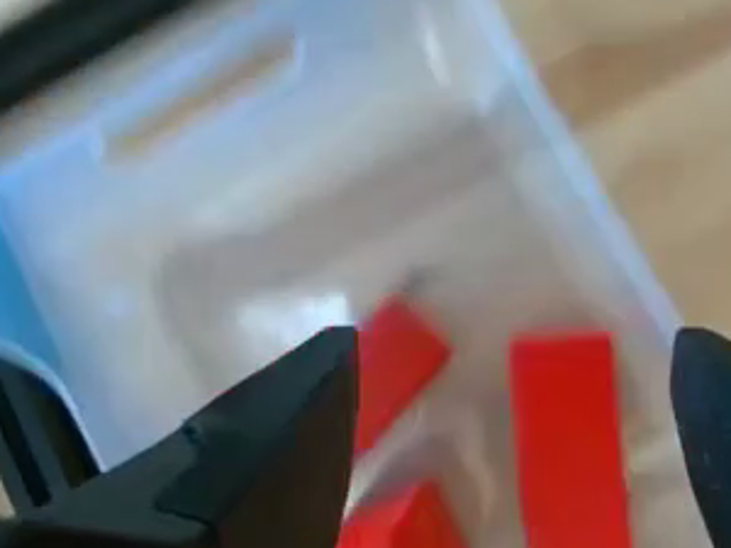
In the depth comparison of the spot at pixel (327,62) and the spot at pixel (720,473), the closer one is the spot at pixel (720,473).
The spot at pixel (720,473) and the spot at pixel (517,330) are 5.8in apart.
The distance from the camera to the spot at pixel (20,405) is 9.9in.
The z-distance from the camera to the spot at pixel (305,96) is 9.9in.
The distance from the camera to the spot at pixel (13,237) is 10.7in.
